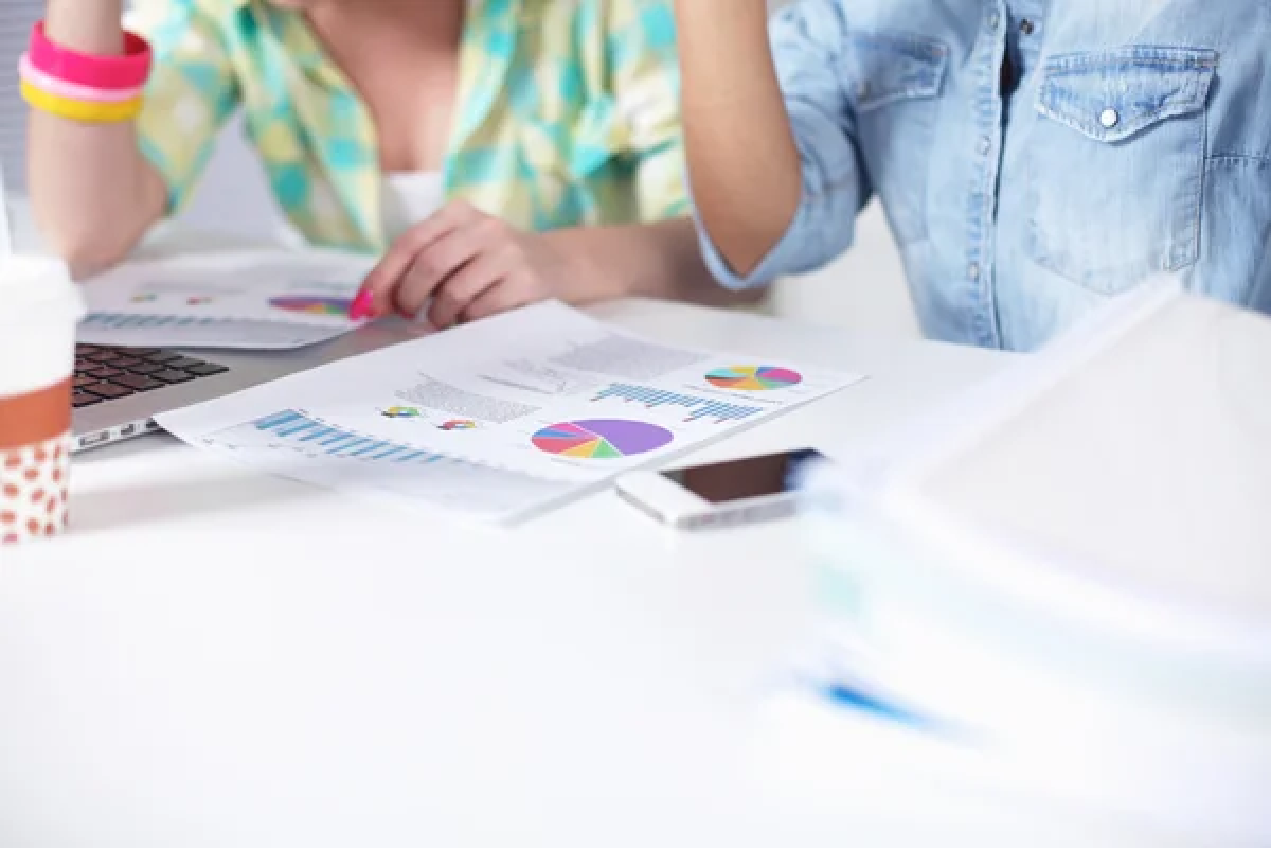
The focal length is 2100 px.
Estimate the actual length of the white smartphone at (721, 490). approximately 0.095 metres
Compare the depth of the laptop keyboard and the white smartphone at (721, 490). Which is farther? the laptop keyboard
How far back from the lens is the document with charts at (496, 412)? approximately 1.091 metres
